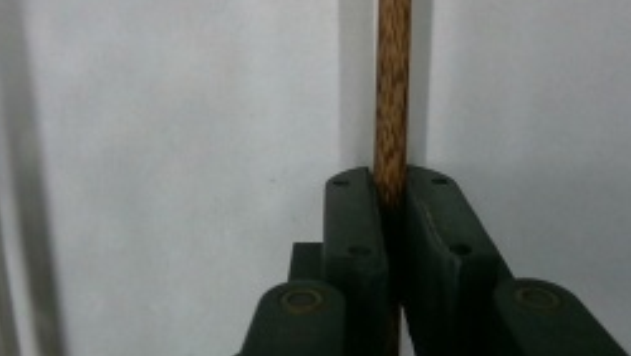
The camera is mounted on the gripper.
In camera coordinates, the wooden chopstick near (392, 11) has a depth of 0.100 m.
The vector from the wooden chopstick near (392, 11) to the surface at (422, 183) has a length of 0.034 m.
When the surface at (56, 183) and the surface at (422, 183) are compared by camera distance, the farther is the surface at (56, 183).
